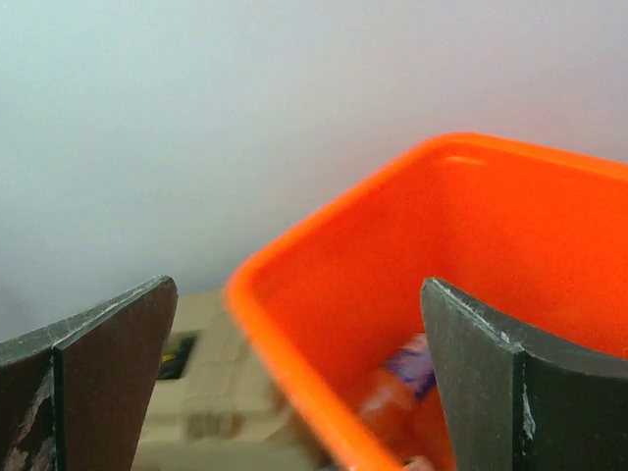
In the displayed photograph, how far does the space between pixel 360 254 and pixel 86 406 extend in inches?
14.39

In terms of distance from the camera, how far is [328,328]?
444mm

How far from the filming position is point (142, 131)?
0.566 metres

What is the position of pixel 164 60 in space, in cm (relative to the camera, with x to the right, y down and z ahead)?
(-17.9, -20.9, 50.4)

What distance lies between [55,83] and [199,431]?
46.6cm

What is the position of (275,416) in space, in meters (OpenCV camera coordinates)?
(-0.043, 0.200, 0.470)

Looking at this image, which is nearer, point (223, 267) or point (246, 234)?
point (246, 234)

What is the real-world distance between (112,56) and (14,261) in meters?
0.465

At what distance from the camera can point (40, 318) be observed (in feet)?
2.810

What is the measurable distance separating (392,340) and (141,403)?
16.57 inches

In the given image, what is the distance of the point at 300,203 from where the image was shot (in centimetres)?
60.2

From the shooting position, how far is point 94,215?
0.666m

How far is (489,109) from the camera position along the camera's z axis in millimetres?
487

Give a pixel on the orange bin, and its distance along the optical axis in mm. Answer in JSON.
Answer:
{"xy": [520, 226], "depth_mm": 416}

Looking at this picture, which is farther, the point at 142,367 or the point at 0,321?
the point at 0,321

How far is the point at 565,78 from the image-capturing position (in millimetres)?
456

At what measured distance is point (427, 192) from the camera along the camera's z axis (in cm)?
47.1

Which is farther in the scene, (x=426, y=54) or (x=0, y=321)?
(x=0, y=321)
